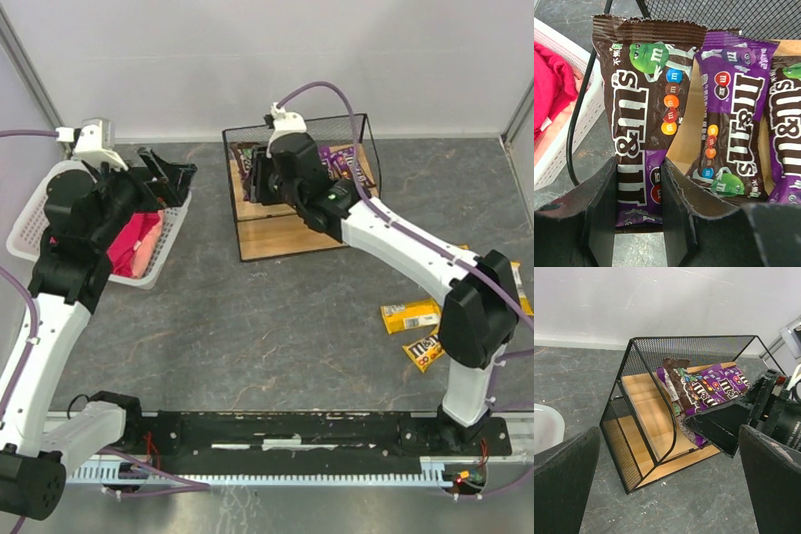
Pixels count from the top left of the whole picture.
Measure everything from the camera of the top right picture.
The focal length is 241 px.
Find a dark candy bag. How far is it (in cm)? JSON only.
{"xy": [646, 94], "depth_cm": 13.2}
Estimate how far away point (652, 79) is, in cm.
13.2
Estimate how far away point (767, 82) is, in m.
0.174
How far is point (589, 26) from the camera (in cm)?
48.7
